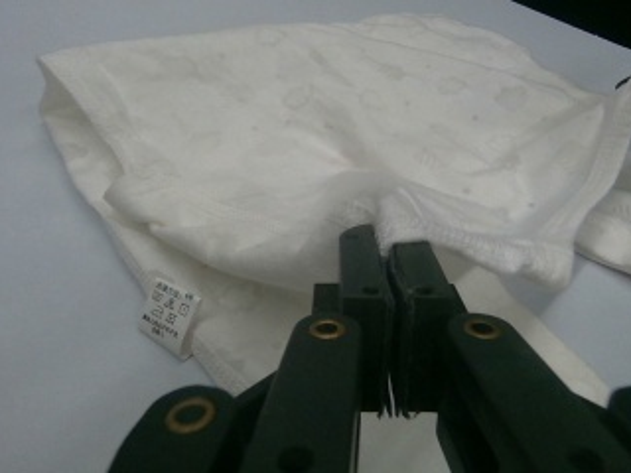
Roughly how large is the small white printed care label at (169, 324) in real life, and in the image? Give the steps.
Physical size ≈ 1.7 cm
Opposite edges: (162, 343), (183, 292)
Apparent size = √((183 − 162)² + (343 − 292)²) = 55 px
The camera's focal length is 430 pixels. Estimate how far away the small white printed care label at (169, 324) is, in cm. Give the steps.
Distance from the camera = focal length × physical size ÷ apparent size = 430 × 1.7 ÷ 55 = 13.3 cm
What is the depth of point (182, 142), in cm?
18.7
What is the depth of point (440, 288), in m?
0.079
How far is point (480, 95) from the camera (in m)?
0.238
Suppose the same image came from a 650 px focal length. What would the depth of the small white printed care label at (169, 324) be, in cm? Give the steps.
Distance from the camera = focal length × physical size ÷ apparent size = 650 × 1.7 ÷ 55 = 20.1 cm
